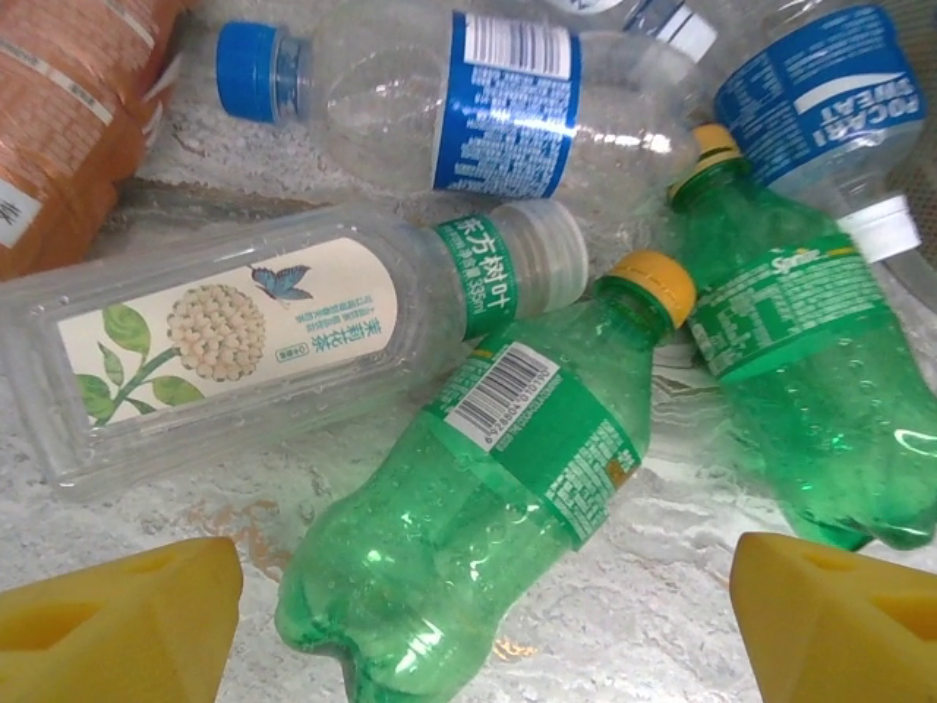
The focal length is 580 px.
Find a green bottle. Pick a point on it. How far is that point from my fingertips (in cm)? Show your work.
Where the fingertips would meet: at (483, 568), depth ≈ 9.3 cm
Green bottle: at (499, 482), depth ≈ 14.9 cm
Ahead = object depth - fingertip depth = 14.9 - 9.3 = 5.6 cm
Right of the fingertips ≈ 0.5 cm
Down from the fingertips ≈ -0.1 cm
Straight-line distance = √(ahead² + right² + down²) = √(5.6² + 0.5² + (-0.1)²) = 5.6 cm
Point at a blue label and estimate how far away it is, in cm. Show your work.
Pixel: (513, 101)
Edges: (446, 100), (575, 116)
Size in the image = √((575 - 446)² + (116 - 100)²) = 130 px
Actual size ≈ 4.0 cm
Depth = focal length · actual size / size in the image = 580 · 4.0 / 130 = 17.8 cm
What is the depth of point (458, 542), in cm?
14.7
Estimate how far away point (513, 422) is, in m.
0.153
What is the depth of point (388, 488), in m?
0.154
